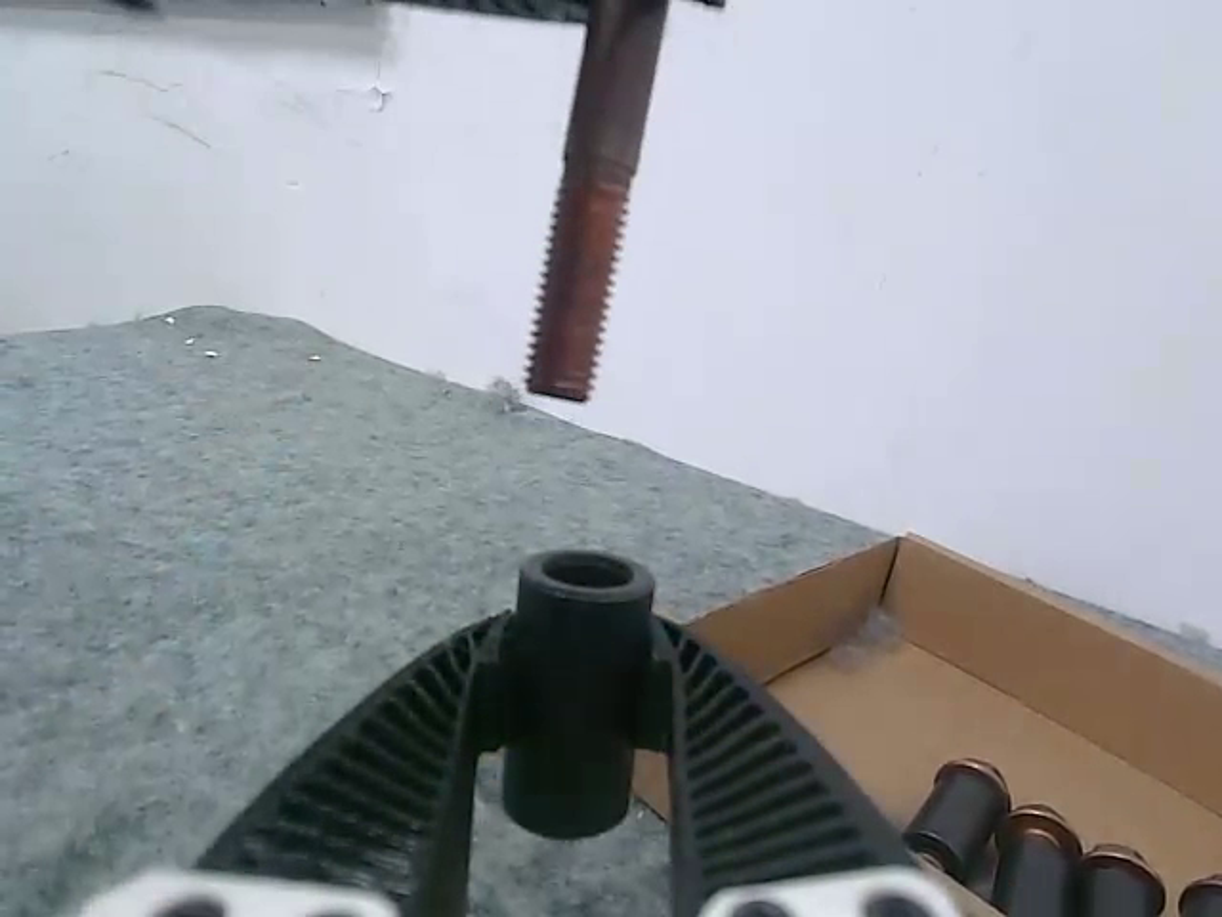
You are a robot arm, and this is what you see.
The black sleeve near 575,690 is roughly 20 mm across.
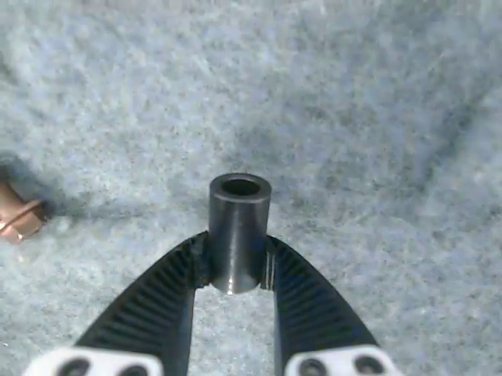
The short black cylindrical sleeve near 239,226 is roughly 19 mm across.
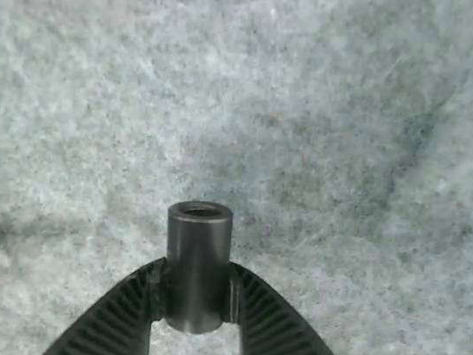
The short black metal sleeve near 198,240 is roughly 18 mm across.
